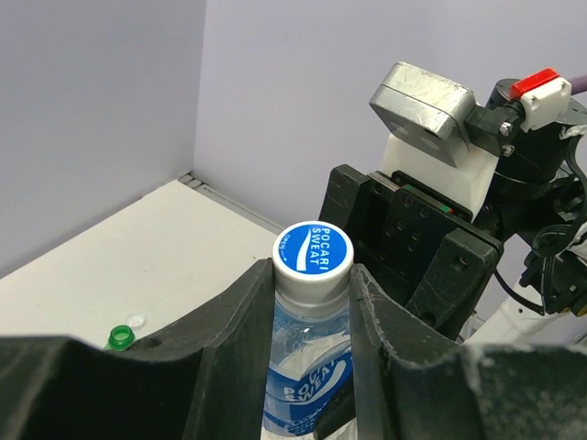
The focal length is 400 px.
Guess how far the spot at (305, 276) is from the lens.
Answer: 13.0 centimeters
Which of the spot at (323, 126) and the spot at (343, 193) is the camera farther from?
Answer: The spot at (323, 126)
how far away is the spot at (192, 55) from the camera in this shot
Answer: 90.5 centimeters
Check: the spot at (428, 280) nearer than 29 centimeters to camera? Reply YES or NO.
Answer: YES
